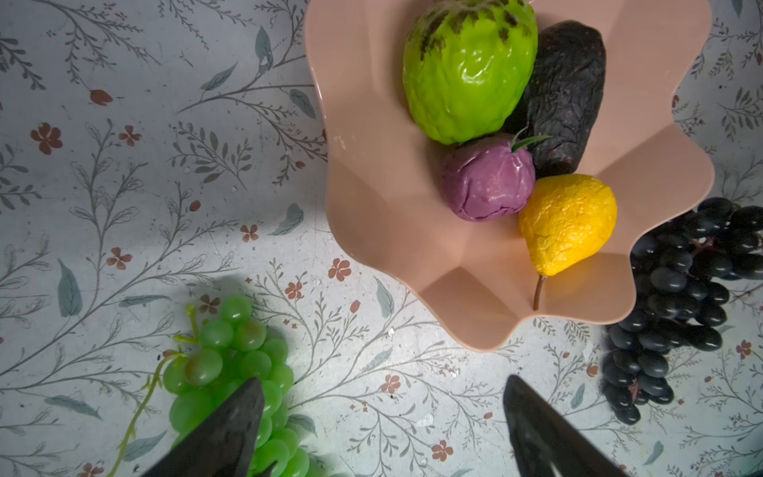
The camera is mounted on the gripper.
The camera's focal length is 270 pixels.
**Teleop question: on the wrist feed, do I drive up or down to aim at the bumpy lime-green fruit near (470, 52)? Use a full sentence.**
To point right at the bumpy lime-green fruit near (470, 52), the image-frame shift for the gripper is up.

**Side of the small purple fruit near (488, 174) with respect to the end effector: left or right? Use a full sentence.**
From the hand's current position, the small purple fruit near (488, 174) is to the right.

**where's the dark avocado from the tool tip, lateral vertical and depth
Use a full sentence.**
The TCP reaches the dark avocado after a tool-frame translation of 11 cm to the right, 8 cm up and 12 cm forward.

